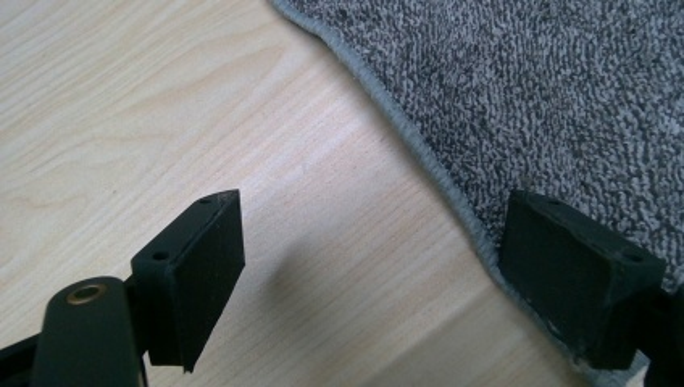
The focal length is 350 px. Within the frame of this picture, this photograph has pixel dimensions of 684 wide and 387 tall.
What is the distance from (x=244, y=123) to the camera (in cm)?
13.5

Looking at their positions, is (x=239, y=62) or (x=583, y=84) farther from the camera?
(x=239, y=62)

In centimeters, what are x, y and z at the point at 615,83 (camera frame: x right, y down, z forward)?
(7.8, -3.2, 9.9)

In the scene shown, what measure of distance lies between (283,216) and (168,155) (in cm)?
5.5

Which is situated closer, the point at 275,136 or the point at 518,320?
the point at 518,320

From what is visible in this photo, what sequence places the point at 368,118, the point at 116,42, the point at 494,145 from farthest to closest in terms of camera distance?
the point at 116,42
the point at 368,118
the point at 494,145

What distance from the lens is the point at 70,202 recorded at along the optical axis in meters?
0.14

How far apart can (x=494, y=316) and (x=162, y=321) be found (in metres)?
0.09

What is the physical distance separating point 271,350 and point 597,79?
0.13 meters

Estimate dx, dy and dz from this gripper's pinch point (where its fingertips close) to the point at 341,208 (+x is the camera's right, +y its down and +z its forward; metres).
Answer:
(-0.010, -0.002, 0.005)

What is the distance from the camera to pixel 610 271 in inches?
2.41

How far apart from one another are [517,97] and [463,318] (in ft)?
0.22

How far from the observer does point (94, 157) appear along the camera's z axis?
5.58 inches

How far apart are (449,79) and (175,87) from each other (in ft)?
0.36

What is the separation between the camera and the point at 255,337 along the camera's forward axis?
11.0cm

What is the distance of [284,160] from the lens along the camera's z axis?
0.13 meters

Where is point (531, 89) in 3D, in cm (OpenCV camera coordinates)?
(5.5, -3.0, 10.2)

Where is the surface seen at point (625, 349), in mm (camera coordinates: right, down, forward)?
(53, 29, 65)

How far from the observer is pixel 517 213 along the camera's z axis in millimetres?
83

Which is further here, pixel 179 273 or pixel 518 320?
pixel 518 320

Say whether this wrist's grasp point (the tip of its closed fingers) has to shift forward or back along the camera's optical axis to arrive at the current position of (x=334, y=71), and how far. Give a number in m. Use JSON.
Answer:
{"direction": "forward", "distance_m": 0.023}

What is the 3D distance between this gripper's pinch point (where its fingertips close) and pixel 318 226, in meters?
0.02

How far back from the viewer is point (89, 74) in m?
0.16

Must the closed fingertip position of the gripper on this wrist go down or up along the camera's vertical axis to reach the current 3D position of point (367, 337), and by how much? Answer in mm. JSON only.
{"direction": "down", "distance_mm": 36}

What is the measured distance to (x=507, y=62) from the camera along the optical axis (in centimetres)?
10.7

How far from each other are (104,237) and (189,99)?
63 mm

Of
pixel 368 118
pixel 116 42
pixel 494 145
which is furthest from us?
pixel 116 42
